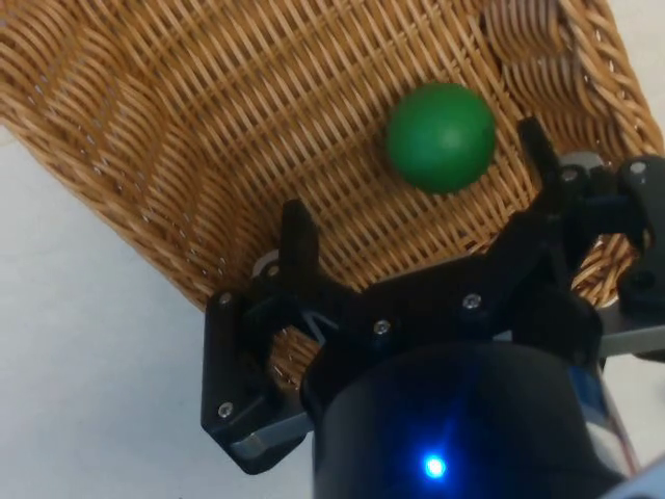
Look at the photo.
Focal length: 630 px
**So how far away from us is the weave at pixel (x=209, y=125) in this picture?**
27 cm

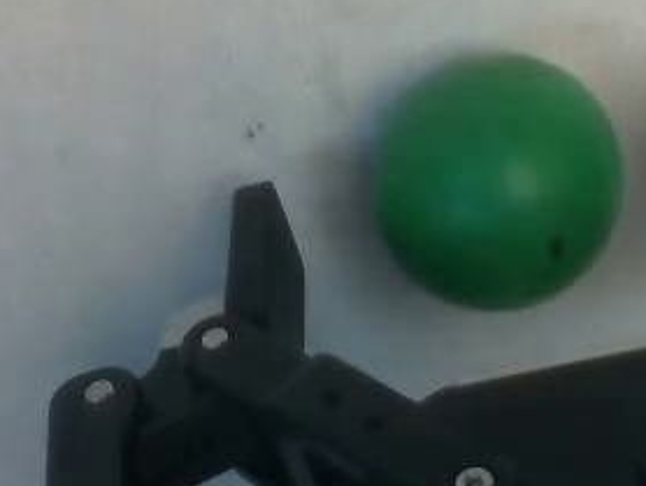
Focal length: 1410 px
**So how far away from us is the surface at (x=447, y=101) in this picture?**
23 cm

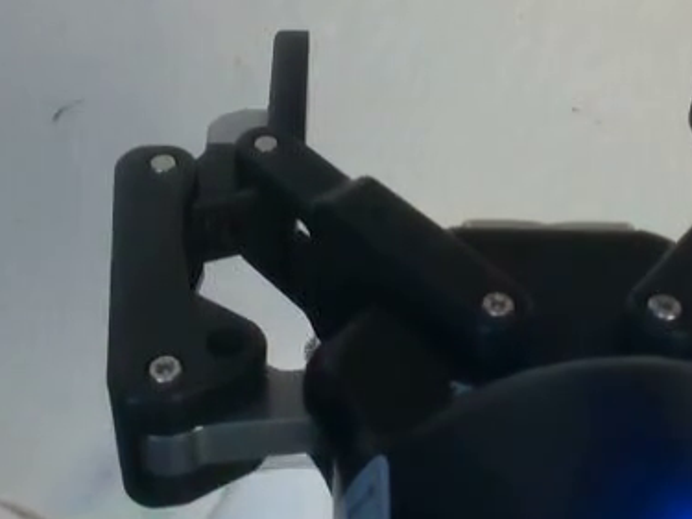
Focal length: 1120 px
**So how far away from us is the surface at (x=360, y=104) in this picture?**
49 cm

